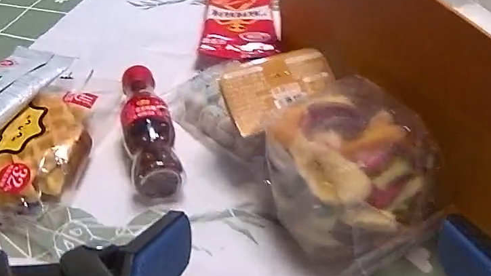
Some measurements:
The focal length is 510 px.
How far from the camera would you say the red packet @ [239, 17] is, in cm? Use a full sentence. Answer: From where the picture was taken, the red packet @ [239, 17] is about 39.7 cm away.
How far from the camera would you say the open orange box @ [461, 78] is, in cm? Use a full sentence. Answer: From where the picture was taken, the open orange box @ [461, 78] is about 21.3 cm away.
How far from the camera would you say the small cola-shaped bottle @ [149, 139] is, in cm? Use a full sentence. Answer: From where the picture was taken, the small cola-shaped bottle @ [149, 139] is about 26.5 cm away.
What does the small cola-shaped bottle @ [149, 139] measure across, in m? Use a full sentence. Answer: Side to side, the width of the small cola-shaped bottle @ [149, 139] is about 0.030 m.
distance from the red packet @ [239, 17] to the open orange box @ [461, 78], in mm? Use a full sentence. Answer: Measured point to point, the red packet @ [239, 17] and the open orange box @ [461, 78] are 229 mm apart.
